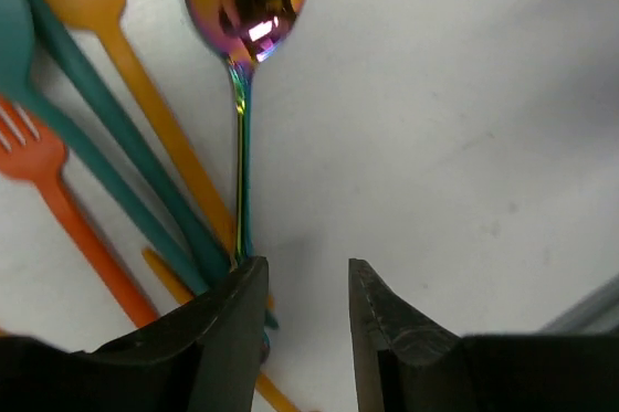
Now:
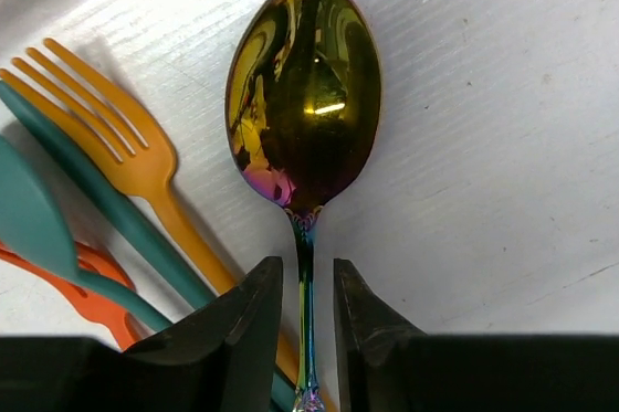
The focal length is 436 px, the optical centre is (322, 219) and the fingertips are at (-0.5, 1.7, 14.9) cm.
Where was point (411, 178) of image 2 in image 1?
[329, 46]
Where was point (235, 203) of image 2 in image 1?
[178, 57]
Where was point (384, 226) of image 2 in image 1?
[307, 91]
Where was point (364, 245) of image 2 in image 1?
[290, 108]
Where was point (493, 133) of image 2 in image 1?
[391, 12]
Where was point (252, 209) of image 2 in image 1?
[194, 63]
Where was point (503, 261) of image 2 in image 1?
[401, 131]
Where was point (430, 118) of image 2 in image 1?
out of view
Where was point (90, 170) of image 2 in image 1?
out of view
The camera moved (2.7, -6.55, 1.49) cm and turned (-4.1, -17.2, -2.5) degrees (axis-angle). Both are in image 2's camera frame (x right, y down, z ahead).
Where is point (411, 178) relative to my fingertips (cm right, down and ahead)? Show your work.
Same point in image 1: (329, 46)
Lens distortion: small
With the camera's turn undone = (329, 46) rotated by (4.1, 17.2, 2.5) degrees = (476, 1)
Disparity in y = 1 - 178 = -177 px
Pixels from centre = 1 - 219 = -218 px
Depth = (focal length * move down - pixels from centre * move ahead) / disparity = (436 * (-6.55) - (-218) * 1.49) / (-177) = (-2855.8 - (-324.82)) / (-177) = -2530.98 / (-177) = 14.3 cm
Right of the camera = (x - centre x) * depth / focal length = (411 - 322) * 14.3 / 436 = 2.9 cm
Down from the camera = (y - centre y) * depth / focal length = (178 - 219) * 14.3 / 436 = -1.3 cm
From the fingertips = (right, down, depth) - fingertips = (2.9, -1.3, 14.3) - (-0.5, 1.7, 14.9) = (3.4, -3.0, -0.6) cm
Would the fingertips close on that exact spot? no
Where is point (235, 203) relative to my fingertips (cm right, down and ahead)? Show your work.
Same point in image 1: (178, 57)
Lens distortion: small
With the camera's turn undone = (178, 57) rotated by (4.1, 17.2, 2.5) degrees = (319, 26)
Disparity in y = 26 - 203 = -177 px
Pixels from centre = 26 - 219 = -193 px
Depth = (focal length * move down - pixels from centre * move ahead) / disparity = (436 * (-6.55) - (-193) * 1.49) / (-177) = (-2855.8 - (-287.57)) / (-177) = -2568.23 / (-177) = 14.5 cm
Right of the camera = (x - centre x) * depth / focal length = (235 - 322) * 14.5 / 436 = -2.9 cm
Down from the camera = (y - centre y) * depth / focal length = (203 - 219) * 14.5 / 436 = -0.5 cm
From the fingertips = (right, down, depth) - fingertips = (-2.9, -0.5, 14.5) - (-0.5, 1.7, 14.9) = (-2.4, -2.2, -0.4) cm
Would the fingertips close on that exact spot? maybe
